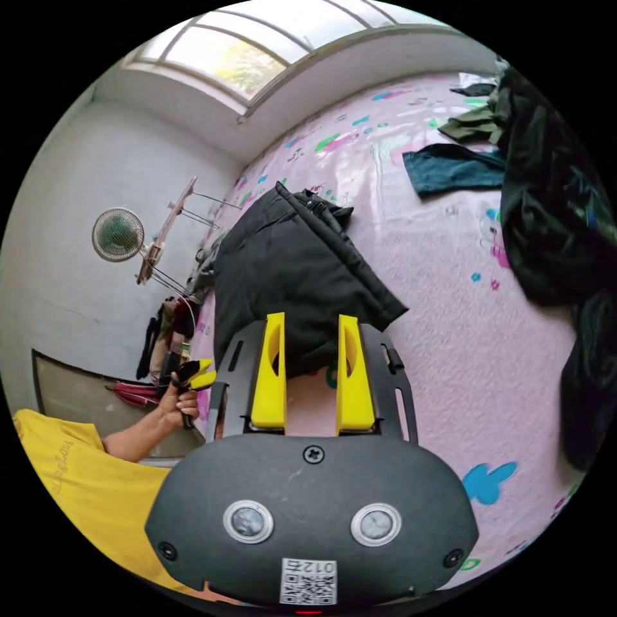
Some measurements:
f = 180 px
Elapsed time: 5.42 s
**Question:** How far are the pink sheet at (449,335) and pixel (259,388) from each other (m)? Number only.
**Answer:** 0.25

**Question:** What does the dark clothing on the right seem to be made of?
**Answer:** Fabric

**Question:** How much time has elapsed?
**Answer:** 5.42 s

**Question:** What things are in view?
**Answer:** A gripper with yellow fingers, dark clothes, a pink patterned sheet, a window, a wall, a round meshed object on a stand, and a person's arm in a yellow sleeve.

**Question:** From where this photo was taken, how far away is the pink sheet at (449,335) (m)? Number only.
**Answer:** 0.20

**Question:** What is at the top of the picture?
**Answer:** A window

